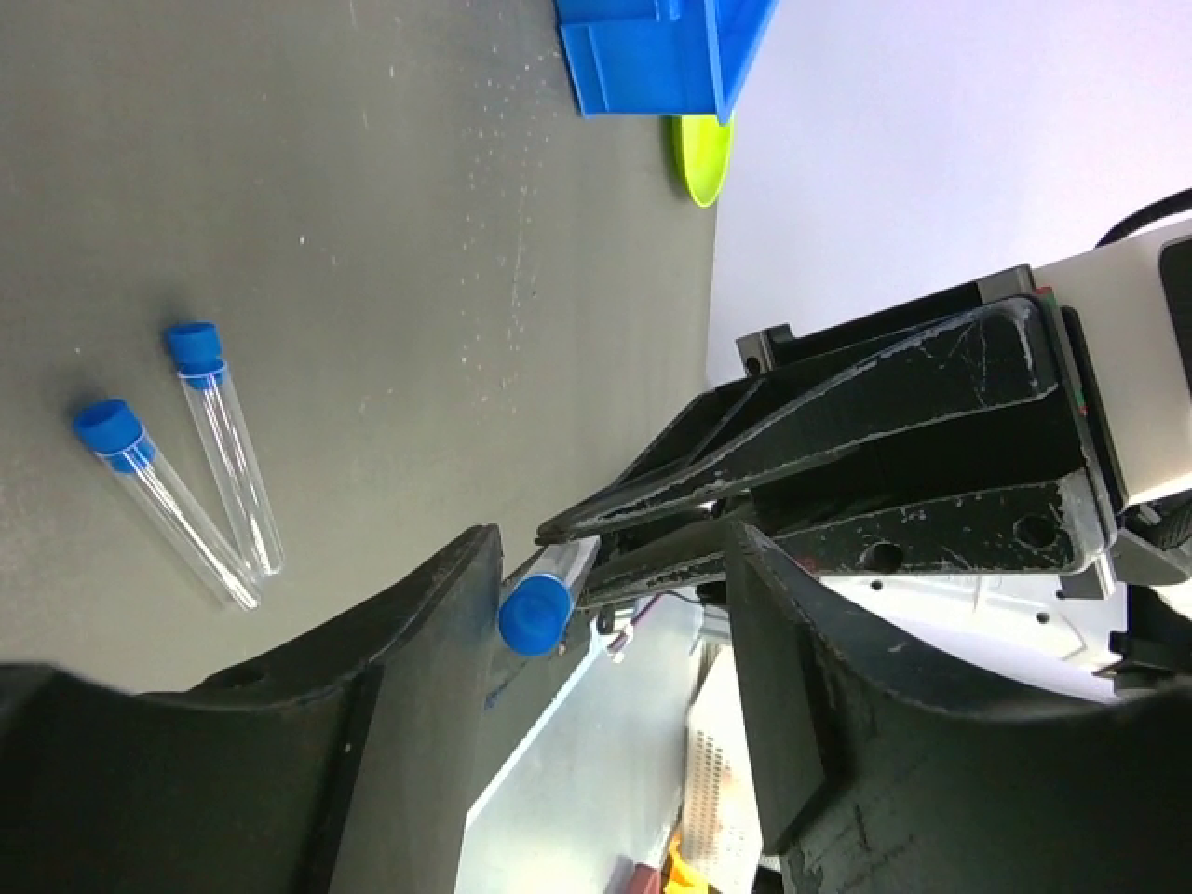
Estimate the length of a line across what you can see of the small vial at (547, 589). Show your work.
Physical span ≈ 1.1 cm
Opposite edges: (522, 579), (573, 601)
Span in pixels = √((573 − 522)² + (601 − 579)²) = 56 px
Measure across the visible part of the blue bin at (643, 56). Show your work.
Physical span ≈ 10.5 cm
Opposite edges: (568, 61), (751, 61)
Span in pixels = 751 − 568 = 183 px
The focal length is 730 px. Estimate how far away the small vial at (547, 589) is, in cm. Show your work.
Distance = focal length × physical span / span in pixels = 730 × 1.1 / 56 = 14.3 cm
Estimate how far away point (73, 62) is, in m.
0.17
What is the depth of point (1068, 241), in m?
0.67
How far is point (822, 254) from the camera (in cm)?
75.5
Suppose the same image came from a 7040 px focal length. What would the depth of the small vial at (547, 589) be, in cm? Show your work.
Distance = focal length × physical span / span in pixels = 7040 × 1.1 / 56 = 138.3 cm
